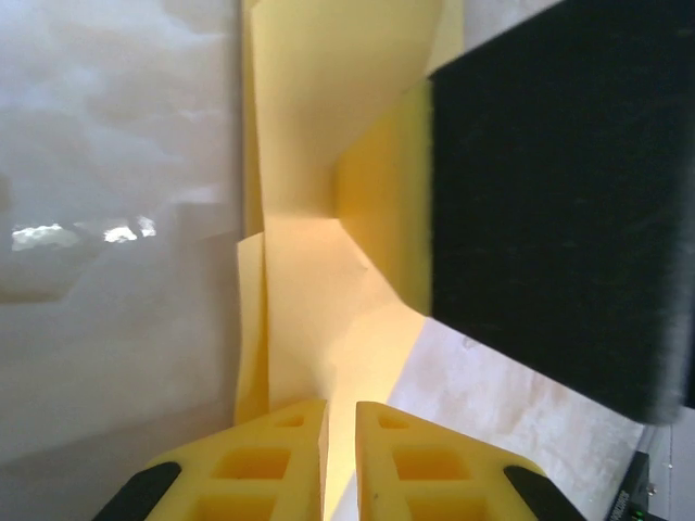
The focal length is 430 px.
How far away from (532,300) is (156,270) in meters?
0.063

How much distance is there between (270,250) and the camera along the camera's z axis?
96 mm

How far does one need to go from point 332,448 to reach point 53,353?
71mm

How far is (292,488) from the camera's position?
5.8 cm

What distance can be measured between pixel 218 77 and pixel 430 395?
0.116 metres

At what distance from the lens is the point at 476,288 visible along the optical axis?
52 millimetres

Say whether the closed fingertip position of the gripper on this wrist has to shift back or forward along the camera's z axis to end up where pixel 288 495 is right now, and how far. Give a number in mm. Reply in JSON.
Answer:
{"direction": "back", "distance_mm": 38}

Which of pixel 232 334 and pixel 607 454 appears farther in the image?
pixel 607 454

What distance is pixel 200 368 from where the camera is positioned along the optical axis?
0.085 meters

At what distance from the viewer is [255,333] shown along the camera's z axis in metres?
0.094

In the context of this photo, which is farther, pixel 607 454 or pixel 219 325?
pixel 607 454

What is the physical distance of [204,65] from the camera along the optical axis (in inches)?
3.23

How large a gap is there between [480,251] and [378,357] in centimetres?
8.3

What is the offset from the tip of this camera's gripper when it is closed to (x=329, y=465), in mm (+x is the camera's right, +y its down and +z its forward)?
(-4, 18, 18)

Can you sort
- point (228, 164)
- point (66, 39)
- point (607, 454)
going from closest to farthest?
1. point (66, 39)
2. point (228, 164)
3. point (607, 454)

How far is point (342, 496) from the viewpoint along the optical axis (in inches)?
4.62

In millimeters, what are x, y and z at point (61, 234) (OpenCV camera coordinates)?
(-44, -5, 66)

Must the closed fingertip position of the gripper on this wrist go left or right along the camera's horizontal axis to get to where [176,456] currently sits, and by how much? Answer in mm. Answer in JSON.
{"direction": "left", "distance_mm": 26}

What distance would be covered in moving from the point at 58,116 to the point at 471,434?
168 mm

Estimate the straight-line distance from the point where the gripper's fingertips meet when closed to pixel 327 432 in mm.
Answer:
7

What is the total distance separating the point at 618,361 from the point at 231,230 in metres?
0.070

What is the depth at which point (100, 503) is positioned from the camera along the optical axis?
0.239 feet

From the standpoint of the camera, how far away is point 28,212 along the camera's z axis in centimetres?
6.3

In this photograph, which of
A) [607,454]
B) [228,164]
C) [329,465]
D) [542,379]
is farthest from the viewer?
[607,454]

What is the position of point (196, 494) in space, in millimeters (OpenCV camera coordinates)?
(-19, 31, 57)

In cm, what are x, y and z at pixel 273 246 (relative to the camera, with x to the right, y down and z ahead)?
(-1.5, -0.4, 9.6)

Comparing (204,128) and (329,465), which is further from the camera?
(329,465)
